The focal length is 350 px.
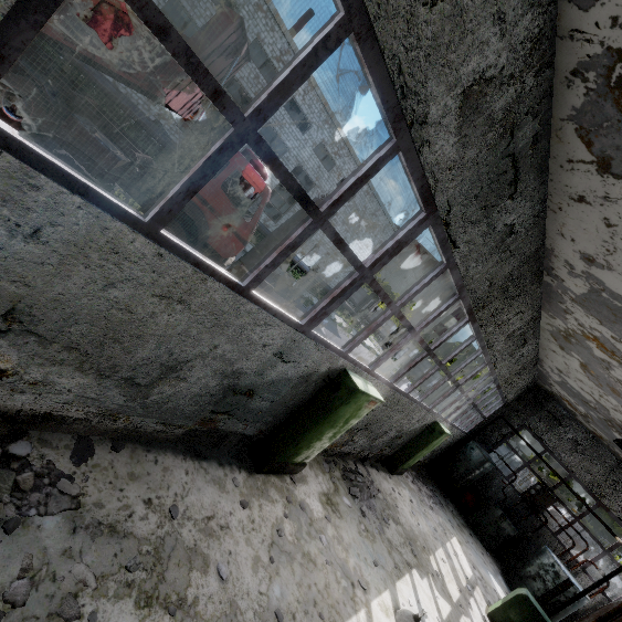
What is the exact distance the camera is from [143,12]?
210cm

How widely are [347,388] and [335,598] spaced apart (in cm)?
336

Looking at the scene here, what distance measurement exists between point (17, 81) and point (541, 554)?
2311cm

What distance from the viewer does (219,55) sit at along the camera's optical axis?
899 cm

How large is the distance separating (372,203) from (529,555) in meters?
31.0

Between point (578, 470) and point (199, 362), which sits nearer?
point (199, 362)

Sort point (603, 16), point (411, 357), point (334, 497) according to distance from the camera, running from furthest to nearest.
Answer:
point (411, 357) > point (334, 497) > point (603, 16)

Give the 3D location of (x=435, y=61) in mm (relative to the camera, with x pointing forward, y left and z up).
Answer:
(3205, -1137, 2279)

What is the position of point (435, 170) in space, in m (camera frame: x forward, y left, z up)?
(4.16, -1.47, 1.66)

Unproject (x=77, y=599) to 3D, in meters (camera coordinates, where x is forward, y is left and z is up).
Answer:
(3.15, 2.07, -2.55)

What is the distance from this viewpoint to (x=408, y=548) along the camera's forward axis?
30.9 ft

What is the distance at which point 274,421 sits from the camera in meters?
6.54

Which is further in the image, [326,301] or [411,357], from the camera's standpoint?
[411,357]

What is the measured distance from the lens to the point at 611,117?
386cm

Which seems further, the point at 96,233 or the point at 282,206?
the point at 282,206

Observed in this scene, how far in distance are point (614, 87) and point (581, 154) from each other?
1.10 m

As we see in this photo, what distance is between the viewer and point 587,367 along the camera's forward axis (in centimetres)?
1027

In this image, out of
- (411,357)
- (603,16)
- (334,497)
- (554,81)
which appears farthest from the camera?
(411,357)

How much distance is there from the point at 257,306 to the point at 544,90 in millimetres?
4212

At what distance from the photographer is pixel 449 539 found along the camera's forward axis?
1271cm

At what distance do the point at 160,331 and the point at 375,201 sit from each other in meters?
36.5

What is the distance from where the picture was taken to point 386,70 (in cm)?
308

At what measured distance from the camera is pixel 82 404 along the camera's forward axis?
395cm
